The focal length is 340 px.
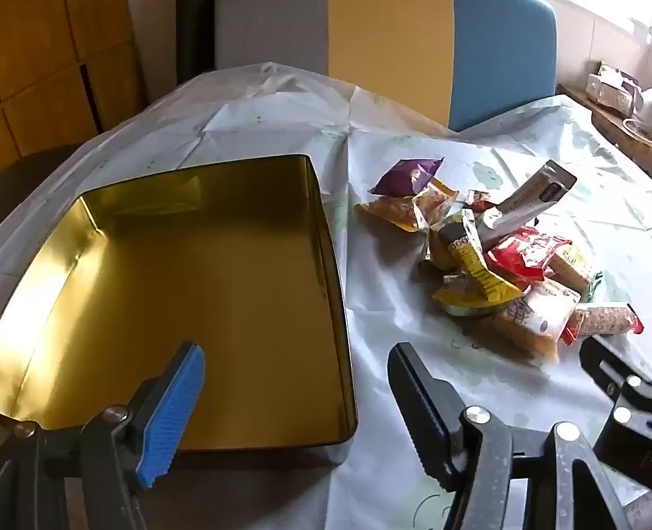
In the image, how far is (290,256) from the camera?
0.970 ft

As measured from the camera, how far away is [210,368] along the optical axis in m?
0.22

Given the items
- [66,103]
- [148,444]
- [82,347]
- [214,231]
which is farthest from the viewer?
[66,103]

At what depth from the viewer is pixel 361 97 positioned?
0.89 metres

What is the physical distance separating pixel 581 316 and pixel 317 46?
0.96 meters

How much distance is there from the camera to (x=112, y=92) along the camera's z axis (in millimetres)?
1001

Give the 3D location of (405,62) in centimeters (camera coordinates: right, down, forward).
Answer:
(24.5, -58.3, 83.1)

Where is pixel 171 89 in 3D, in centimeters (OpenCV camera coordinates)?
(-66.4, -77.2, 122.2)

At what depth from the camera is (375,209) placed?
31.8 centimetres

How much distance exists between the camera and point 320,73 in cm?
89.3

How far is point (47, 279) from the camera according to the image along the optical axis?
248 mm

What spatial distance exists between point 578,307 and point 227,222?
345mm

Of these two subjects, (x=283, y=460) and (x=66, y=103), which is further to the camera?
(x=66, y=103)

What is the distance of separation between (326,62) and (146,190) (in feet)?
2.56

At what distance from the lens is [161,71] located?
1.17m

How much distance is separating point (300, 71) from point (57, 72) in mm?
820

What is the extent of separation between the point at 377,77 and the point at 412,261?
80.3 cm

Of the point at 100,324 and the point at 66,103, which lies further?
the point at 66,103

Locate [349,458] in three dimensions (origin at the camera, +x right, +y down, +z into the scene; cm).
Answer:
(1.6, 11.4, 17.5)

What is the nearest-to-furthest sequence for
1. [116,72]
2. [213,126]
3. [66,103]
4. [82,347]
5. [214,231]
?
[82,347], [214,231], [213,126], [66,103], [116,72]

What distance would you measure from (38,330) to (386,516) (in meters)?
0.32

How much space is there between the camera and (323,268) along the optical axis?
0.28 metres

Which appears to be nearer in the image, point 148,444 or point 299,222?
point 148,444
